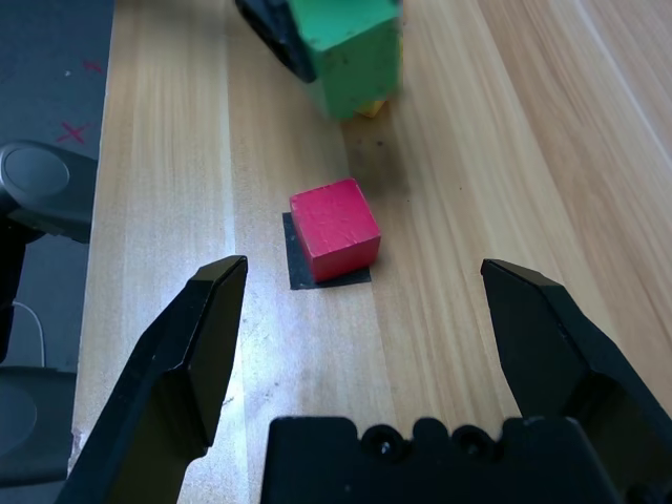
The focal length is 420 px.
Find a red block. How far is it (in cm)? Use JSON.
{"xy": [334, 227], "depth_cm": 22.4}
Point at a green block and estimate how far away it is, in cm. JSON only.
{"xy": [345, 43], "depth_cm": 16.7}
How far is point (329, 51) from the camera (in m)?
0.166
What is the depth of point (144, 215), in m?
0.269
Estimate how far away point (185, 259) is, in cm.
25.7
